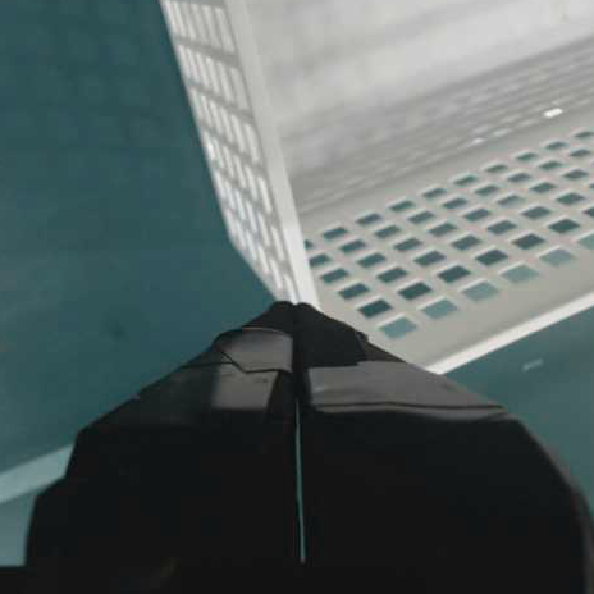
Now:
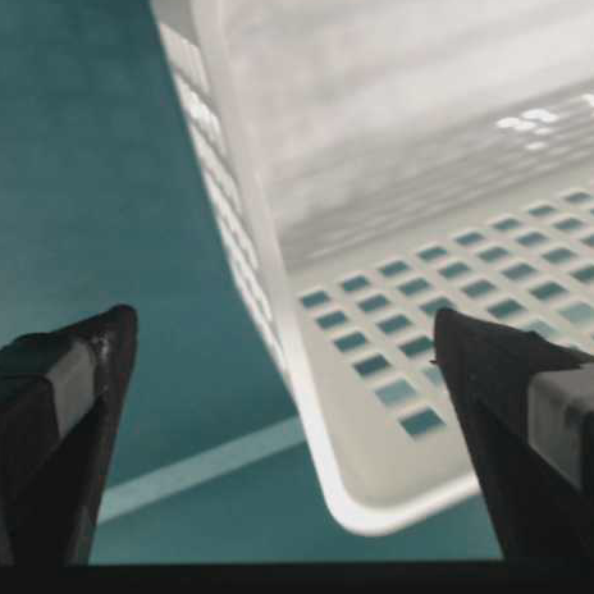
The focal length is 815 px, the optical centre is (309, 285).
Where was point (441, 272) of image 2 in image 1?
[410, 220]
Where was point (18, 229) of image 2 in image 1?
[38, 185]
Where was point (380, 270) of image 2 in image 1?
[358, 221]
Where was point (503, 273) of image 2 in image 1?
[465, 217]
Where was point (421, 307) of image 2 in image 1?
[395, 247]
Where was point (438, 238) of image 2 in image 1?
[407, 194]
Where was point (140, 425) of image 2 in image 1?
[145, 367]
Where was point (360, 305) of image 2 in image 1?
[341, 248]
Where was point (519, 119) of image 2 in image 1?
[474, 91]
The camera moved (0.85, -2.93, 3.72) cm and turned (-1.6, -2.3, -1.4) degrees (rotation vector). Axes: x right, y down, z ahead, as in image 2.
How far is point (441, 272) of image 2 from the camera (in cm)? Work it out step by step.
Same point in image 1: (410, 220)
Lens distortion: small
Corrected for the turn = (410, 220) rotated by (1.6, 2.3, 1.4) degrees = (446, 200)
Shift in y = 200 − 272 = -72 px
Pixels from centre = 200 − 285 = -85 px
Depth = (focal length × move down − pixels from centre × move ahead) / shift = (815 × (-2.93) − (-85) × 3.72) / (-72) = (-2387.95 − (-316.2)) / (-72) = -2071.75 / (-72) = 28.8 cm
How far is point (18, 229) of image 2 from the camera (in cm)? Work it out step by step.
Same point in image 1: (38, 185)
Lens distortion: small
Corrected for the turn = (38, 185) rotated by (1.6, 2.3, 1.4) degrees = (76, 157)
Shift in y = 157 − 229 = -72 px
Pixels from centre = 157 − 285 = -128 px
Depth = (focal length × move down − pixels from centre × move ahead) / shift = (815 × (-2.93) − (-128) × 3.72) / (-72) = (-2387.95 − (-476.16)) / (-72) = -1911.79 / (-72) = 26.6 cm
